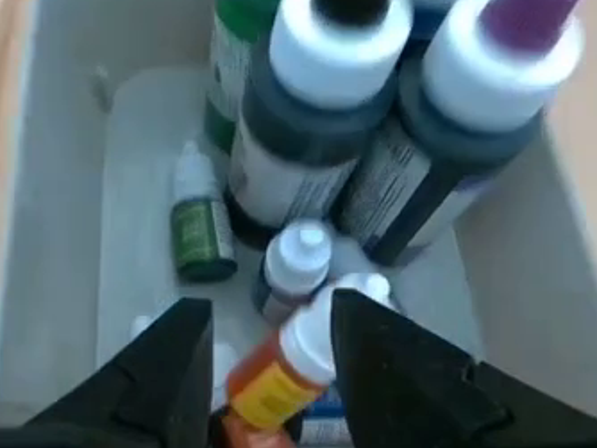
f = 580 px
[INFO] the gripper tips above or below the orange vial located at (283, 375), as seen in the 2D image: above
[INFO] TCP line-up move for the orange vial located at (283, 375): right by 0.004 m and down by 0.025 m
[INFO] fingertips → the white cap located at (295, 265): 0.041 m
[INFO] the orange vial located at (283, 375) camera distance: 0.131 m
